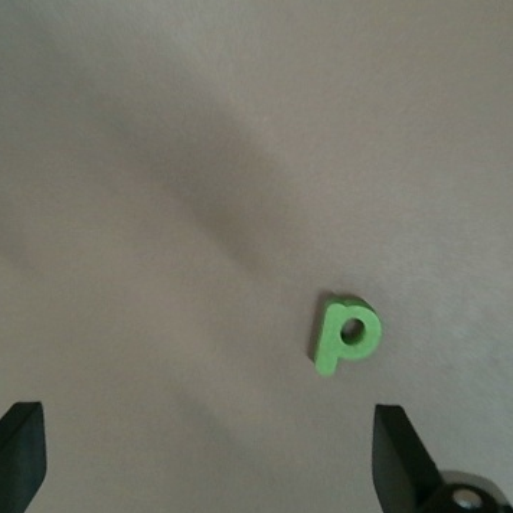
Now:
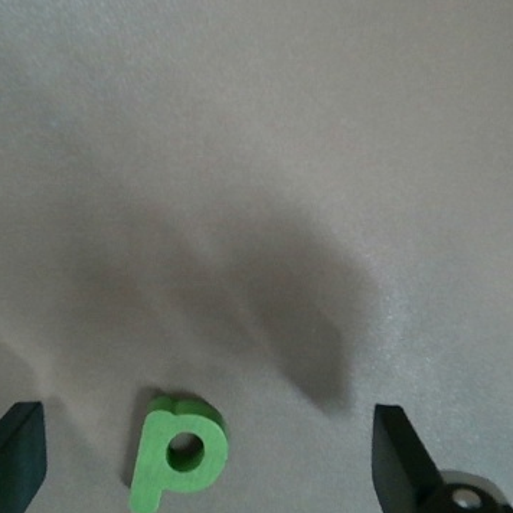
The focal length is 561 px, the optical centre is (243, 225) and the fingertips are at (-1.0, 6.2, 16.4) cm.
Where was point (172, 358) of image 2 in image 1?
[339, 272]
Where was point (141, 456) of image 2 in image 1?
[324, 334]
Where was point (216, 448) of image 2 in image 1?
[373, 329]
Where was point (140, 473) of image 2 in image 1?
[323, 346]
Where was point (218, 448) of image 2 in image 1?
[374, 329]
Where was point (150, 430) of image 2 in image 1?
[330, 317]
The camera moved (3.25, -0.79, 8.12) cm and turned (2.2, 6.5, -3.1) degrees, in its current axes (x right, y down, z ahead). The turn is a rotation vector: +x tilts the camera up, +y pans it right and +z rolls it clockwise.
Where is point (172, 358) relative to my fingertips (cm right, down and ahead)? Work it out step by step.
Match in image 1: (339, 272)
Lens distortion: small
Corrected for the turn = (339, 272) rotated by (-2.2, -6.5, 3.1) degrees = (272, 296)
Parallax in x = 272 - 172 = 100 px
Pixels from centre = 272 - 243 = 29 px
Depth = (focal length * move right - pixels from centre * move ahead) / parallax = (561 * 3.25 - 29 * 8.12) / 100 = (1823.25 - 235.48) / 100 = 1587.77 / 100 = 15.9 cm
Right of the camera = (x - centre x) * depth / focal length = (172 - 243) * 15.9 / 561 = -2.0 cm
Down from the camera = (y - centre y) * depth / focal length = (358 - 225) * 15.9 / 561 = 3.8 cm
Offset = (right, down, depth) - fingertips = (-2.0, 3.8, 15.9) - (-1.0, 6.2, 16.4) = (-1.0, -2.4, -0.5) cm
Between the fingers? no
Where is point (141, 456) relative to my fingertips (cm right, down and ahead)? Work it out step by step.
Match in image 1: (324, 334)
Lens distortion: small
Corrected for the turn = (324, 334) rotated by (-2.2, -6.5, 3.1) degrees = (254, 358)
Parallax in x = 254 - 141 = 113 px
Pixels from centre = 254 - 243 = 11 px
Depth = (focal length * move right - pixels from centre * move ahead) / parallax = (561 * 3.25 - 11 * 8.12) / 113 = (1823.25 - 89.32) / 113 = 1733.93 / 113 = 15.3 cm
Right of the camera = (x - centre x) * depth / focal length = (141 - 243) * 15.3 / 561 = -2.8 cm
Down from the camera = (y - centre y) * depth / focal length = (456 - 225) * 15.3 / 561 = 6.3 cm
Offset = (right, down, depth) - fingertips = (-2.8, 6.3, 15.3) - (-1.0, 6.2, 16.4) = (-1.8, 0.1, -1.1) cm
Between the fingers? yes
